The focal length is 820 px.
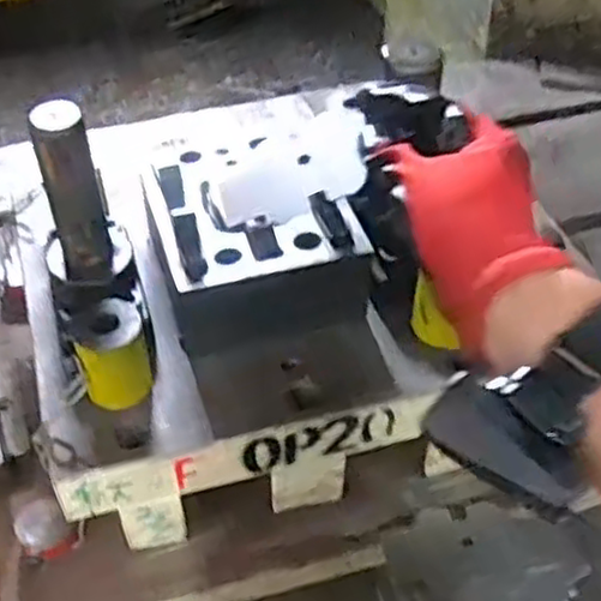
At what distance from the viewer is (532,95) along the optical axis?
1.035 metres

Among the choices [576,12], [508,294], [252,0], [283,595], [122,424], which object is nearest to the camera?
[508,294]

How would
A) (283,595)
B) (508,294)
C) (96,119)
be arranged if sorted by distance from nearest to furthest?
(508,294) → (283,595) → (96,119)

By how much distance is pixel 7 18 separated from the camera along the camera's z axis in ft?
6.127

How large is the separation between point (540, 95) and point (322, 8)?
120.3cm

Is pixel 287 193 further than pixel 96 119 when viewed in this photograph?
No

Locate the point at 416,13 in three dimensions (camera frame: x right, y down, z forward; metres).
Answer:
(0.176, -0.436, 1.336)

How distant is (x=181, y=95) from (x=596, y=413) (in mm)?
1346

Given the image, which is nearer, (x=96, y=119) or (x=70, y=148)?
(x=70, y=148)

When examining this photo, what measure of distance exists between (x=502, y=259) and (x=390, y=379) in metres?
0.167

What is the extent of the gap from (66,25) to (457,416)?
1824 millimetres

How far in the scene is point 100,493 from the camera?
0.479 meters

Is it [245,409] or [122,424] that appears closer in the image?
[122,424]

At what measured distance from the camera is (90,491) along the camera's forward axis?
1.561 ft

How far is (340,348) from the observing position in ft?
1.766

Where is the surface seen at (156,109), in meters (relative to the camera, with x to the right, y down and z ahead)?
(-0.260, -0.338, 1.510)

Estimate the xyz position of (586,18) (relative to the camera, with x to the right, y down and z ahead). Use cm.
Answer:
(37.2, -36.5, 115.1)

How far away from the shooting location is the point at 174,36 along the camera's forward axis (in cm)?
200.2

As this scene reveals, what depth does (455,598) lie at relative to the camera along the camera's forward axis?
499mm

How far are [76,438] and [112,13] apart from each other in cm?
168.3

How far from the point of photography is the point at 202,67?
172.4 centimetres

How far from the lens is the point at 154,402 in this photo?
19.49 inches

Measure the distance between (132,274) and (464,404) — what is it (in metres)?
0.271
